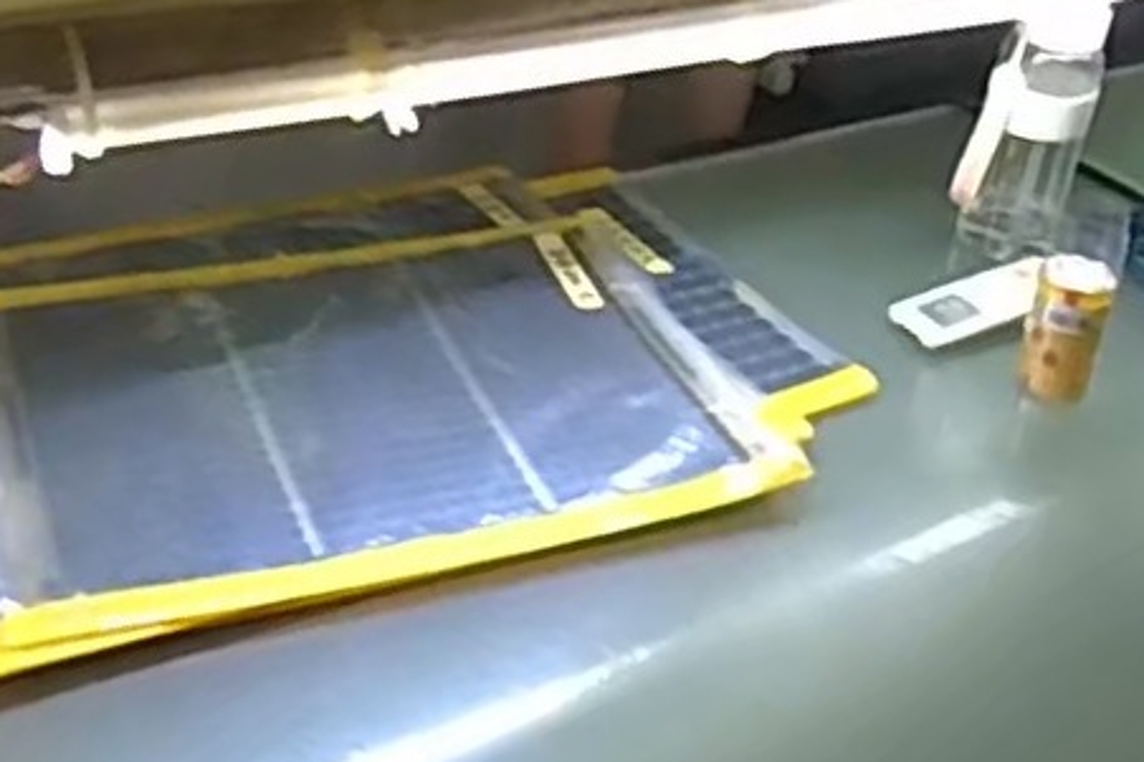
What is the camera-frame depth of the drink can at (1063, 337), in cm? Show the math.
Edges: (1084, 256), (1045, 402)
Real span parallel to the image plane ≈ 10.6 cm
Span in pixels = √((1084 − 1045)² + (402 − 256)²) = 151 px
Focal length ≈ 1610 px
Depth = focal length × real span / span in pixels = 1610 × 10.6 / 151 = 113.0 cm
